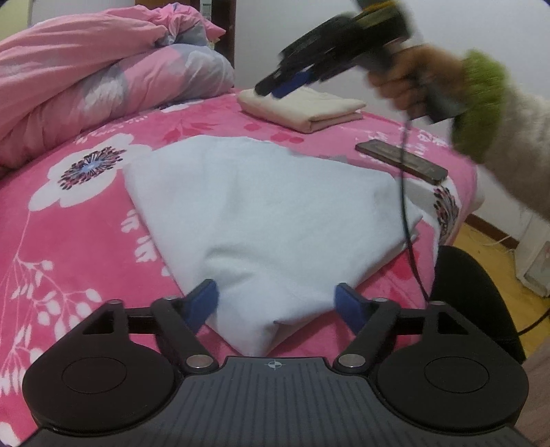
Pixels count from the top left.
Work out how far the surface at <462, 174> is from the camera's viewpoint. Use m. Approximately 0.414 meters
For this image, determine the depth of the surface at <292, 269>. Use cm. Approximately 17.0 centimeters
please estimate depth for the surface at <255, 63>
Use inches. Approximately 66.0 inches
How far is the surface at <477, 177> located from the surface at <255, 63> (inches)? Approximately 69.3 inches
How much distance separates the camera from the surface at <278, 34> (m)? Approximately 1.415 meters
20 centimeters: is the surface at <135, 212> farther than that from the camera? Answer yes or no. Yes
